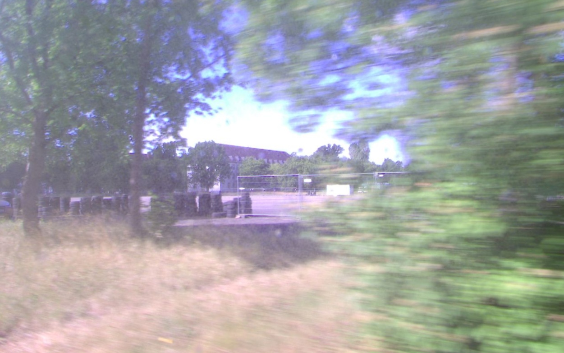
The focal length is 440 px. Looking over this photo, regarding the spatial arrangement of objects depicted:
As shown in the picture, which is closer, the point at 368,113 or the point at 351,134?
the point at 368,113

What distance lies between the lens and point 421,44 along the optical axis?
1.85 metres

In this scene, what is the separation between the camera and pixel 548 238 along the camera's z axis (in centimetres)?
267

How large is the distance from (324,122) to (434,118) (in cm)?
96

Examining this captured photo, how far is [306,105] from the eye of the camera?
2.83 metres

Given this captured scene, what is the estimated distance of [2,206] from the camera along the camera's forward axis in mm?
22868

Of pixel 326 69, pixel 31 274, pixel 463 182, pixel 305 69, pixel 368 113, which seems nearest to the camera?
pixel 463 182

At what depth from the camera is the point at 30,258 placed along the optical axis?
6.97 m

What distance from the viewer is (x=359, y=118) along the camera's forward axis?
2.94 meters

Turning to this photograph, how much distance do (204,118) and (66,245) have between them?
454cm

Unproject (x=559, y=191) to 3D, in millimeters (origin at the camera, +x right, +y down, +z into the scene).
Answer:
(1181, 62, 1939)

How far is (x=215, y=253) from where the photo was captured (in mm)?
6965

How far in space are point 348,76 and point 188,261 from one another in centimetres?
385

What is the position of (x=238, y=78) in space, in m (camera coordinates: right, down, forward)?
(-0.47, -1.02, 4.84)

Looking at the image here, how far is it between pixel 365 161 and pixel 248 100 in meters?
0.84

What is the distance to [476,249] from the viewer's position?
243cm

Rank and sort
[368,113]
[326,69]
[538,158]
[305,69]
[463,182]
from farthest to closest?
[326,69] > [305,69] > [368,113] > [463,182] > [538,158]

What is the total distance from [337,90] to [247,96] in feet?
2.87

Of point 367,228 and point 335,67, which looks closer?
point 367,228

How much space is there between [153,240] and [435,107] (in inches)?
265

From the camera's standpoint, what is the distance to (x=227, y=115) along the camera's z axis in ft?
32.2

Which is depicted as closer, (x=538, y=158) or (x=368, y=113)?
(x=538, y=158)

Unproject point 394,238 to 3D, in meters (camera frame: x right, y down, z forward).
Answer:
(0.69, 0.37, 2.75)
